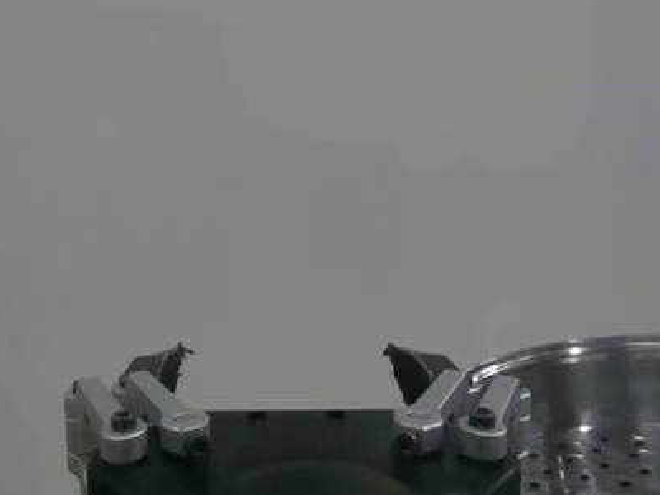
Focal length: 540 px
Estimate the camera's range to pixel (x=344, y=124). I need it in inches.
The depth is 24.3 in.
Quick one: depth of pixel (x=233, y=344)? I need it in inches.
Its depth is about 25.1 in.
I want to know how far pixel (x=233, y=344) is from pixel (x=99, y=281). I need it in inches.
Straight line: 6.8 in.
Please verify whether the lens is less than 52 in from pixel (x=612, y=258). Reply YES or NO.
YES
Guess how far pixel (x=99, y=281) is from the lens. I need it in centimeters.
I'd say 60.8 cm.
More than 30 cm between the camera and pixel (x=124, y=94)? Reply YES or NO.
YES
